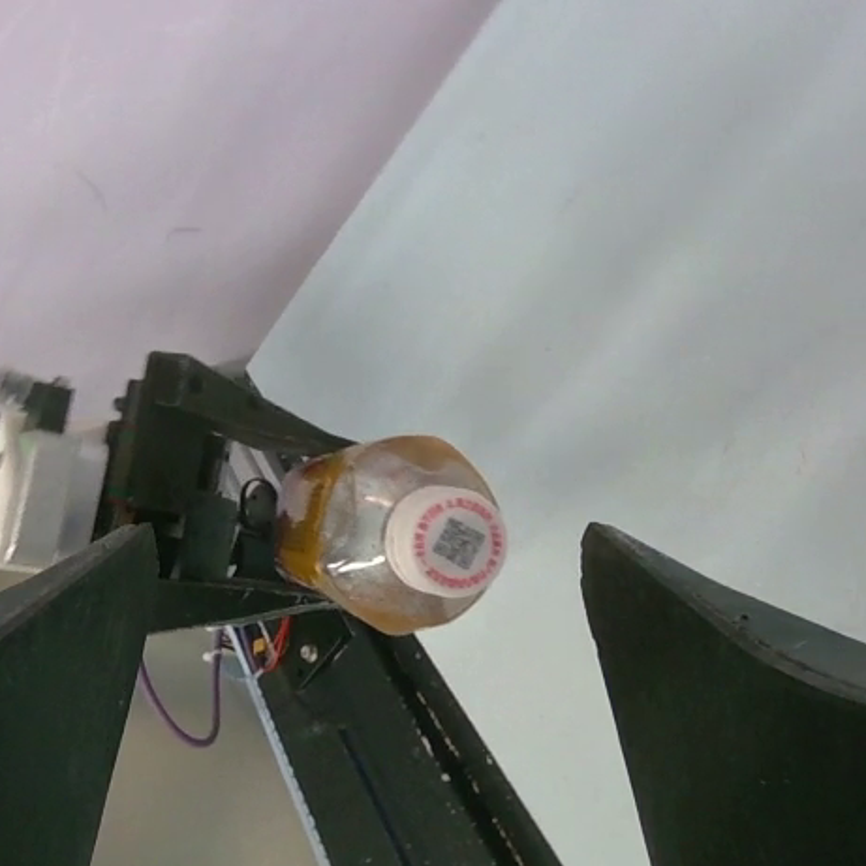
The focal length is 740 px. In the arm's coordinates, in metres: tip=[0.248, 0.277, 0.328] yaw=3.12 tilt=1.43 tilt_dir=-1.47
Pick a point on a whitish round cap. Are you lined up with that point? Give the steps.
Whitish round cap: pixel (446, 534)
Spot straight below the gripper: (811, 711)
Error right in the picture ≈ -0.020 m
Error up in the picture ≈ 0.023 m
Picture right, in the arm's axes = (cos(yaw), sin(yaw)) = (cos(3.12), sin(3.12)) = (-1.000, 0.022)
Picture up, in the arm's axes = (-sin(yaw), cos(yaw)) = (-0.022, -1.000)
Move = error right · picture right + error up · picture up = -0.020 · (-1.000, 0.022) + 0.023 · (-0.022, -1.000) = (0.019, -0.023) m
New position = tip + move = (0.248, 0.277) + (0.019, -0.023) = (0.267, 0.254) m
Length of the move = √(0.019² + (-0.023)²) = 0.030 m
Lined up (within 0.02 m)? 0.030 ≥ 0.02, so no
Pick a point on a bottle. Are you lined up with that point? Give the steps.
Bottle: pixel (391, 526)
Spot straight below the gripper: (811, 711)
Error right in the picture ≈ -0.033 m
Error up in the picture ≈ 0.026 m
Picture right, in the arm's axes = (cos(yaw), sin(yaw)) = (cos(3.12), sin(3.12)) = (-1.000, 0.022)
Picture up, in the arm's axes = (-sin(yaw), cos(yaw)) = (-0.022, -1.000)
Move = error right · picture right + error up · picture up = -0.033 · (-1.000, 0.022) + 0.026 · (-0.022, -1.000) = (0.032, -0.027) m
New position = tip + move = (0.248, 0.277) + (0.032, -0.027) = (0.280, 0.250) m
Length of the move = √(0.032² + (-0.027)²) = 0.042 m
Lined up (within 0.02 m)? 0.042 ≥ 0.02, so no
